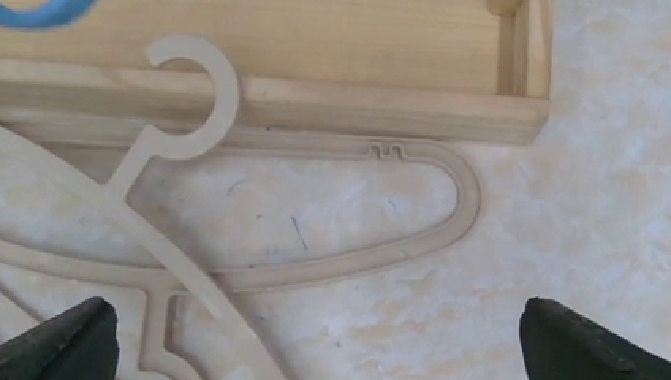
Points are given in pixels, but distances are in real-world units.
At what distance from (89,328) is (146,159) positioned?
1.066 ft

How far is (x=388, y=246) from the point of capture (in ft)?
1.484

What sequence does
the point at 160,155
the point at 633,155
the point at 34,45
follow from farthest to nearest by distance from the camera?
the point at 34,45 > the point at 633,155 > the point at 160,155

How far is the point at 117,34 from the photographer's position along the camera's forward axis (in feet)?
1.660

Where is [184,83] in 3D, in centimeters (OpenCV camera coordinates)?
(-9.6, -6.8, 44.1)

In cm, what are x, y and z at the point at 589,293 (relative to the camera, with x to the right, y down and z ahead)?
(16.7, 6.8, 44.5)

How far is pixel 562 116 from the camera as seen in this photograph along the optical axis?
48.4cm

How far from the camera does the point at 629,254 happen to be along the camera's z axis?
0.453 m

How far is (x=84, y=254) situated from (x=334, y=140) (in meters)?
0.187

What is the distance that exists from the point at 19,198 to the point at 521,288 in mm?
348

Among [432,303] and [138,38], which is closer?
[432,303]

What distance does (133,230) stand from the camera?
441mm

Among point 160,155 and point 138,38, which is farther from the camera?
point 138,38

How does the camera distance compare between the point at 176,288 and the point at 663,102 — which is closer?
the point at 176,288

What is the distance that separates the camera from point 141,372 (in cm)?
43.7

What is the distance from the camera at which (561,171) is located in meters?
0.471

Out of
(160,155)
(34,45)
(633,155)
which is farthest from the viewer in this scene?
(34,45)

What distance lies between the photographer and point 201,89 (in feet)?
1.449

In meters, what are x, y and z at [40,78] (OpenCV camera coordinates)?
(-0.193, -0.073, 0.451)

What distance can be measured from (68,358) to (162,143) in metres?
0.333

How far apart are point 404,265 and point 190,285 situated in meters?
0.140

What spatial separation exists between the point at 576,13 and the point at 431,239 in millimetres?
206

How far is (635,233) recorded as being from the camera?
45.7 centimetres
